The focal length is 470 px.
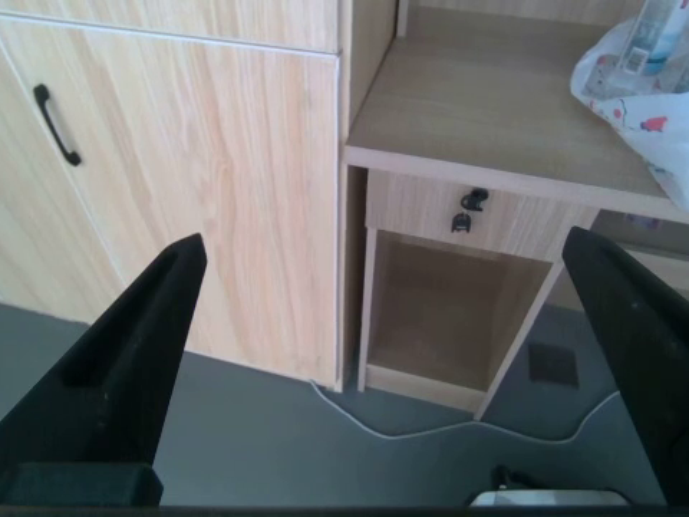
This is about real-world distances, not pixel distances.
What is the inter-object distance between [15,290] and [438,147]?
0.913 m

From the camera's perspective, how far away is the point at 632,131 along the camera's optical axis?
0.516 meters

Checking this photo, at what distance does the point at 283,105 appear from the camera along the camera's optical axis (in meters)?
0.526

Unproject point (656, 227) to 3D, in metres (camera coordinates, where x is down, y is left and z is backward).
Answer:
(-0.038, -0.383, -0.589)

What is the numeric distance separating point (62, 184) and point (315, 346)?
482mm

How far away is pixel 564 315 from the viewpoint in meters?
1.123

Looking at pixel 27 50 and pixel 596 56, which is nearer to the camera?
pixel 27 50

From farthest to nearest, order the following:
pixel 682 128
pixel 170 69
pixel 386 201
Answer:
pixel 386 201 > pixel 170 69 > pixel 682 128

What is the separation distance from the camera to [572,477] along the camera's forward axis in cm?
91.0

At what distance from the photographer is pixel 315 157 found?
0.566 m

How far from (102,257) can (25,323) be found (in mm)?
408

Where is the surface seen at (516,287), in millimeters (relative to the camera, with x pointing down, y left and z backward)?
(52, -295, -823)

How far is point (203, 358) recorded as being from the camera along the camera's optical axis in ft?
3.375

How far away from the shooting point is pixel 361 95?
1.898 feet

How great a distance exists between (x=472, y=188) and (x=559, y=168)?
0.094 metres

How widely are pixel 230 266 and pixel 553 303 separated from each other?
792mm

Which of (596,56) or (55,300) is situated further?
(55,300)

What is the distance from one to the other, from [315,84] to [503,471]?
793 millimetres

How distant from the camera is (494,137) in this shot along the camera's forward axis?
56.6 cm

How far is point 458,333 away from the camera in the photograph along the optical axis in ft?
3.203

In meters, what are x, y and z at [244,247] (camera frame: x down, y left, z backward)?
(-0.015, 0.150, -0.705)

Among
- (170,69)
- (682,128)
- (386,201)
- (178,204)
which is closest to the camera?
(682,128)

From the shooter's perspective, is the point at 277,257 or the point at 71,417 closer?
the point at 71,417
